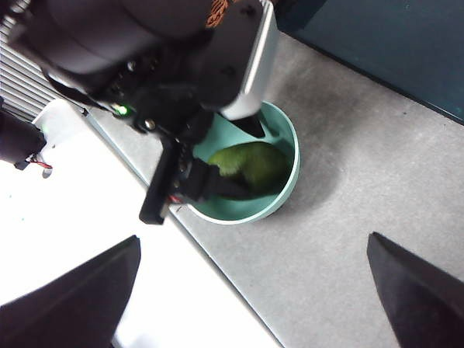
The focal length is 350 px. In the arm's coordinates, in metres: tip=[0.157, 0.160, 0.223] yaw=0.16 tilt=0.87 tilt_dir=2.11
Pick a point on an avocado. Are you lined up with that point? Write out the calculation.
Avocado: pixel (251, 165)
Where the gripper would land, going straight down: (353, 288)
Offset right in the picture ≈ -0.066 m
Offset up in the picture ≈ 0.098 m
Picture right, in the arm's axes = (cos(yaw), sin(yaw)) = (cos(0.16), sin(0.16)) = (0.987, 0.159)
Picture up, in the arm's axes = (-sin(yaw), cos(yaw)) = (-0.159, 0.987)
Move = offset right · picture right + offset up · picture up = -0.066 · (0.987, 0.159) + 0.098 · (-0.159, 0.987) = (-0.081, 0.086) m
Target = tip + move = (0.157, 0.160) + (-0.081, 0.086) = (0.076, 0.246) m
Length of the move = √((-0.081)² + 0.086²) = 0.118 m
Lined up (within 0.02 m)? 0.118 ≥ 0.02, so no
